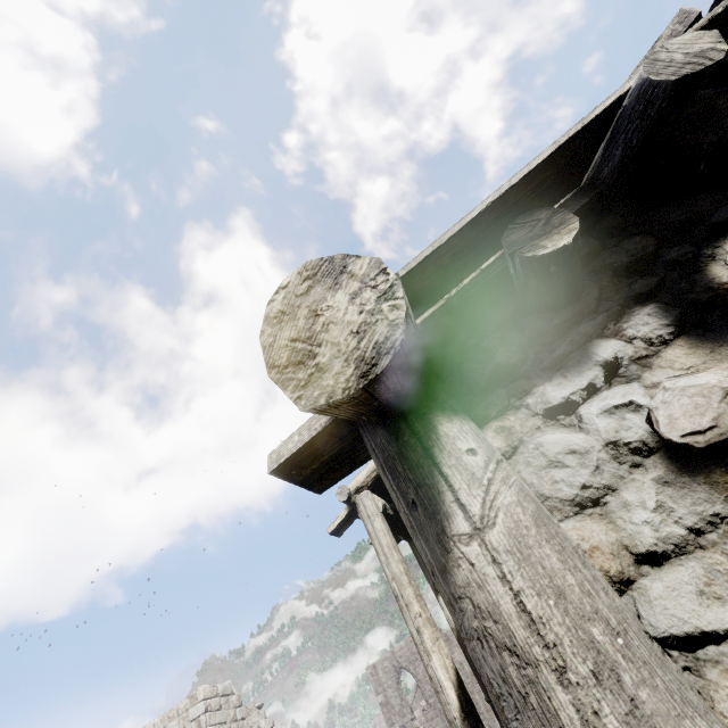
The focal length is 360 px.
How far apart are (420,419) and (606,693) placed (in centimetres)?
98

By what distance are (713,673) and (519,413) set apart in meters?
0.89

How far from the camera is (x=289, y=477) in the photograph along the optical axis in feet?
6.57

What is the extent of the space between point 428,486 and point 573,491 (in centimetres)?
52

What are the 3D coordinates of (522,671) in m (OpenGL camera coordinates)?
(0.44, -0.85, -1.00)

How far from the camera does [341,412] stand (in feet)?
4.75

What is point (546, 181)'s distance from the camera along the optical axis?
1.72 meters

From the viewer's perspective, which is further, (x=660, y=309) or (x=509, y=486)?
(x=660, y=309)

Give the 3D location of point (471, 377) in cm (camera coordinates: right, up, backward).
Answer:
(53, -6, -179)

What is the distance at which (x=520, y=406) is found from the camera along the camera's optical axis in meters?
1.58

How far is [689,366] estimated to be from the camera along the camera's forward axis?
1362mm

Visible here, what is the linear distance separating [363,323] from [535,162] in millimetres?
1051

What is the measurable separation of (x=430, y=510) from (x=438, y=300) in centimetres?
121

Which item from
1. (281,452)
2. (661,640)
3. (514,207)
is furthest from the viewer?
(281,452)

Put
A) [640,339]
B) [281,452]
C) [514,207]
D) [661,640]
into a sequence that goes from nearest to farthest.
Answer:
[661,640], [640,339], [514,207], [281,452]

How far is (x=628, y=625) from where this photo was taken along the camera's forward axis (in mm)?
1003

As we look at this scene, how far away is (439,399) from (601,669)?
1.01 m

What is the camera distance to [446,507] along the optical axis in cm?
133

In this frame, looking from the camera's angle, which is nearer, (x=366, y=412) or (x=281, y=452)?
(x=366, y=412)

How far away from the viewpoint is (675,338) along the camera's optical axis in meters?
1.44

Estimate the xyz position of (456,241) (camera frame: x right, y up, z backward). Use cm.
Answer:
(41, 54, -162)

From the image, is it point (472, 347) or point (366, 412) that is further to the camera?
point (472, 347)

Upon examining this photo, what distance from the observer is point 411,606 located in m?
5.80
